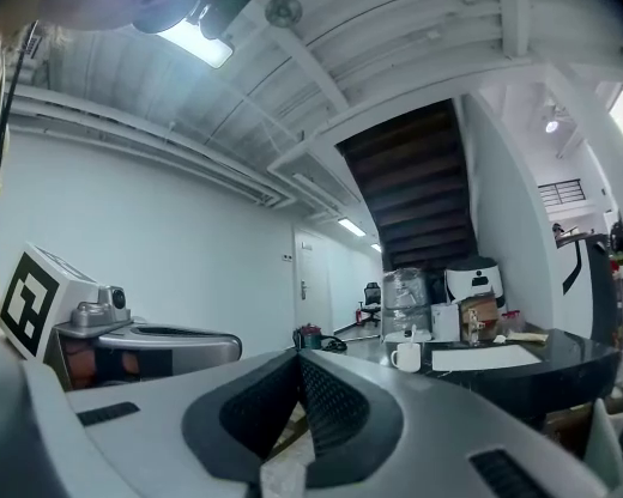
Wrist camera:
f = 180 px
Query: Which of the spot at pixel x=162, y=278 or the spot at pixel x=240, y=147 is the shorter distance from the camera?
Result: spot at pixel x=162, y=278
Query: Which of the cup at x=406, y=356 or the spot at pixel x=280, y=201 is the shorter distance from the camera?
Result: cup at x=406, y=356
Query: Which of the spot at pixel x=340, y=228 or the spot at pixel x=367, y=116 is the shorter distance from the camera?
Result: spot at pixel x=367, y=116
